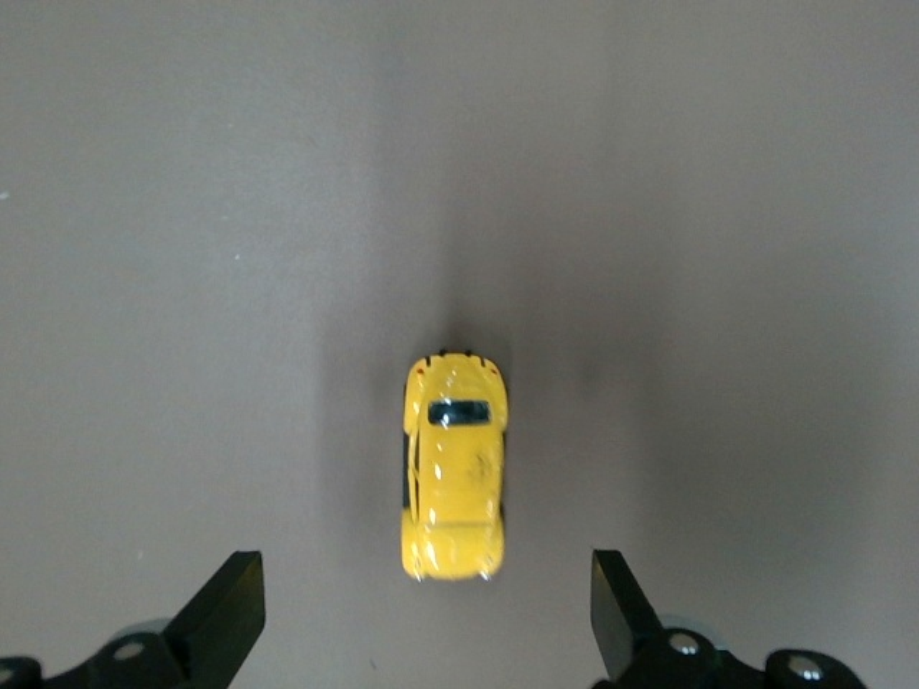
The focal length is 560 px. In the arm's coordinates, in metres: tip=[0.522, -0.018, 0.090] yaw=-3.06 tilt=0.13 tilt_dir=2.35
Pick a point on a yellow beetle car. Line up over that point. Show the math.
Yellow beetle car: at (454, 419)
Spot straight below the gripper: (425, 469)
Gap right in the picture ≈ 0.013 m
Gap up in the picture ≈ 0.021 m
Picture right, in the arm's axes = (cos(yaw), sin(yaw)) = (cos(-3.06), sin(-3.06)) = (-0.997, -0.082)
Picture up, in the arm's axes = (-sin(yaw), cos(yaw)) = (0.082, -0.997)
Move = gap right × picture right + gap up × picture up = 0.013 × (-0.997, -0.082) + 0.021 × (0.082, -0.997) = (-0.011, -0.022) m
Goal = tip + move = (0.522, -0.018) + (-0.011, -0.022) = (0.511, -0.040) m
Length of the move = √((-0.011)² + (-0.022)²) = 0.025 m
Lined up to begin with (within 0.02 m)? 0.025 ≥ 0.02, so no
